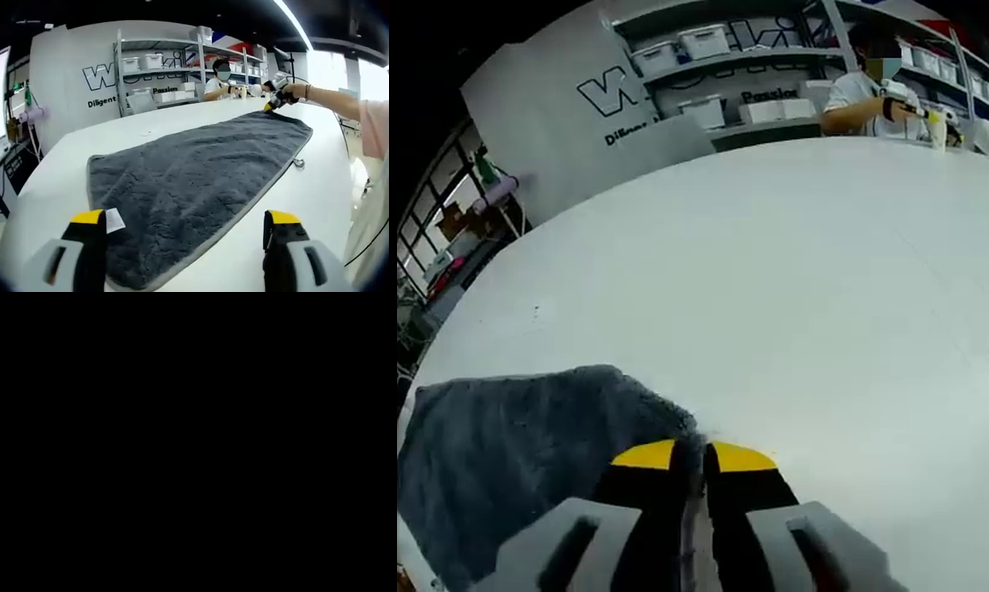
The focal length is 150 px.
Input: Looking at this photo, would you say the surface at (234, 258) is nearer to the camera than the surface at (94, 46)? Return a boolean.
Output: true
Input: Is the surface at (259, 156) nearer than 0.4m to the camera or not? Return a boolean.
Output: true
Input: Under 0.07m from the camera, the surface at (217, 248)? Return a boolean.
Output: false
